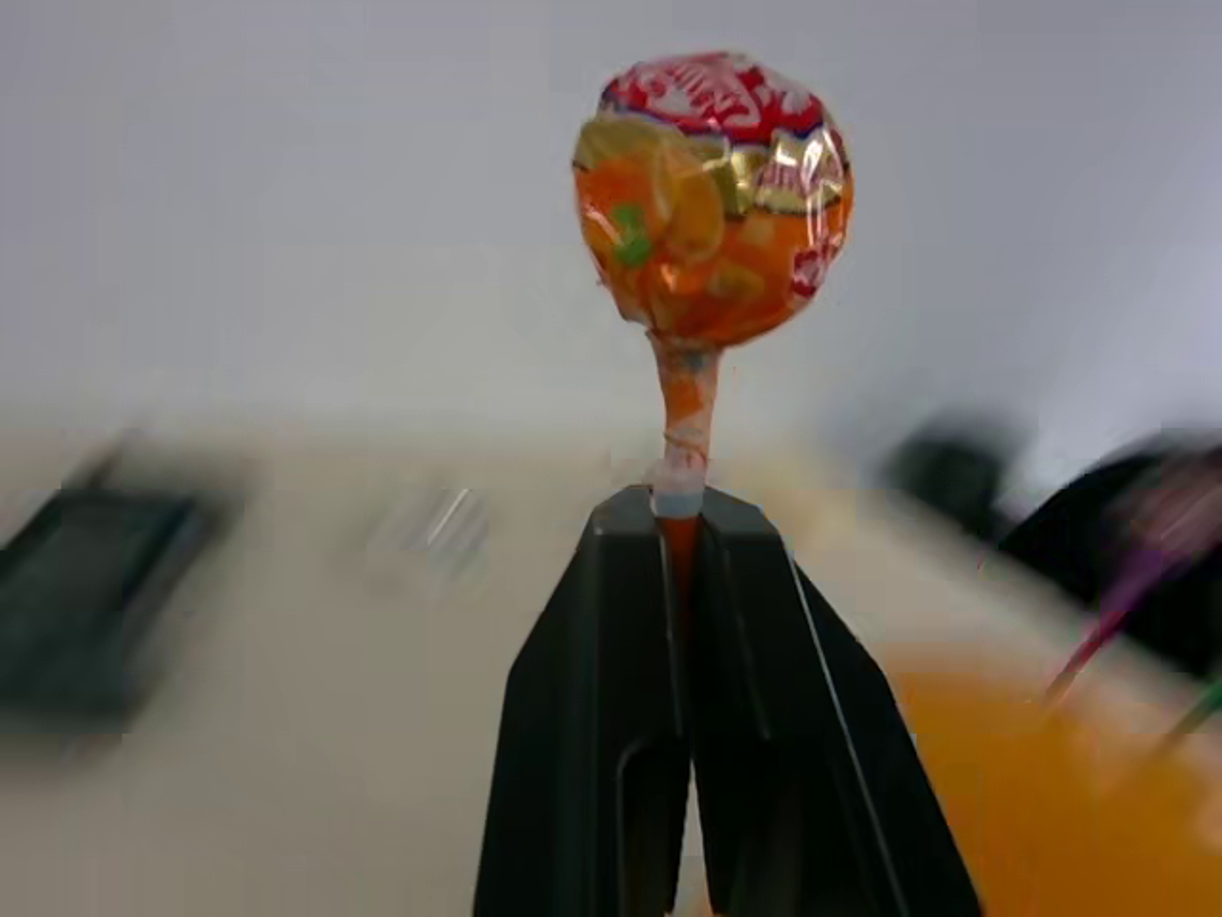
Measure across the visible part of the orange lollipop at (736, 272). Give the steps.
Real span ~ 2.6 cm
Opposite edges: (616, 304), (840, 245)
Apparent span = sqrt((840 - 616)**2 + (304 - 245)**2) = 232 px
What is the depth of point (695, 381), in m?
0.086
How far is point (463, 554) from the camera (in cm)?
49.2
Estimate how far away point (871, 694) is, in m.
0.063
